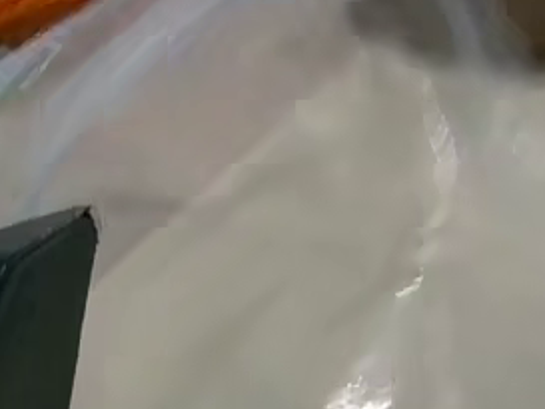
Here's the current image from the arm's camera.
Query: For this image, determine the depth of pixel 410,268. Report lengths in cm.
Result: 22.9 cm
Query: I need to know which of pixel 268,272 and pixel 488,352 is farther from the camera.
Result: pixel 268,272
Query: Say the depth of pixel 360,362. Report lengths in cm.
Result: 21.2 cm
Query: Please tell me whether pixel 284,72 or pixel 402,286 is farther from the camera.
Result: pixel 284,72
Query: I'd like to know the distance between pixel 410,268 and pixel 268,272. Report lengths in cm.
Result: 4.8 cm
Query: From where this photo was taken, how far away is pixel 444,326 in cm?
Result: 20.9 cm
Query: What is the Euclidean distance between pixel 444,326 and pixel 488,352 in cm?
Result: 1.6 cm
